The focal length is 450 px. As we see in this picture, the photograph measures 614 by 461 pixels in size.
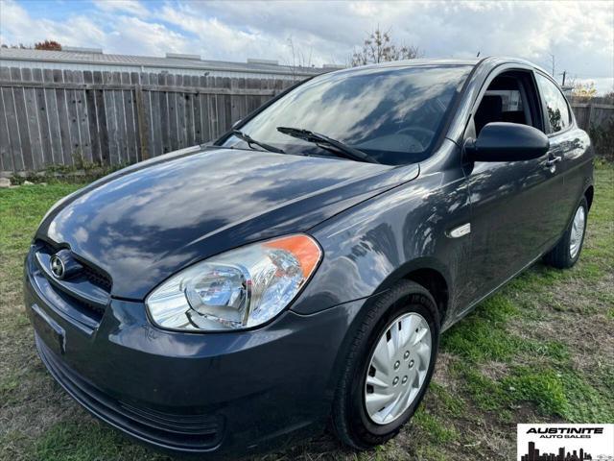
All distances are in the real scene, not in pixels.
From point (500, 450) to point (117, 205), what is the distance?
1.92 metres

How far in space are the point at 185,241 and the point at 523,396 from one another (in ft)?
5.93

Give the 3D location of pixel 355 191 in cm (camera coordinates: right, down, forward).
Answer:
(19, -15, 178)

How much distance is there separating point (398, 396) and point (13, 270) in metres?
3.33

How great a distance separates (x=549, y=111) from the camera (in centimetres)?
329

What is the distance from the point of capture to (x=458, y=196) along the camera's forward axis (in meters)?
2.10

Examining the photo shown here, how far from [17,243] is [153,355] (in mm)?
3738

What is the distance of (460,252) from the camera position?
83.1 inches

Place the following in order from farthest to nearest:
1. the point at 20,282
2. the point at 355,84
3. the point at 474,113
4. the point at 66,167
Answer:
the point at 66,167 → the point at 20,282 → the point at 355,84 → the point at 474,113

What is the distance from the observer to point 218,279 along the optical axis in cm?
142

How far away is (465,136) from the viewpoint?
225cm

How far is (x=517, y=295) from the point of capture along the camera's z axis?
3.44 meters

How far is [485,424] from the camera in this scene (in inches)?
80.2

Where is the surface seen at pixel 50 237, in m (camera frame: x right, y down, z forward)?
(-1.11, 0.03, 1.96)

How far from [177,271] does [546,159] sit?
2532 mm

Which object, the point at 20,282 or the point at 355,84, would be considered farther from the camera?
the point at 20,282

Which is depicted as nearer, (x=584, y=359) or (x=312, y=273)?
(x=312, y=273)

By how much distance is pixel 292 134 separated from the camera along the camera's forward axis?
2570 millimetres

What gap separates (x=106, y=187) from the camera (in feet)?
7.25

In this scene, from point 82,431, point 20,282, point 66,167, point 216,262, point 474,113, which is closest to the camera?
point 216,262

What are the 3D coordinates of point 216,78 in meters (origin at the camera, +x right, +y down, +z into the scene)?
(-1.68, -2.81, 8.37)

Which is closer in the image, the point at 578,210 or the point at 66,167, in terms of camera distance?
the point at 578,210

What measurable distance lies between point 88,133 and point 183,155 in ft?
18.5
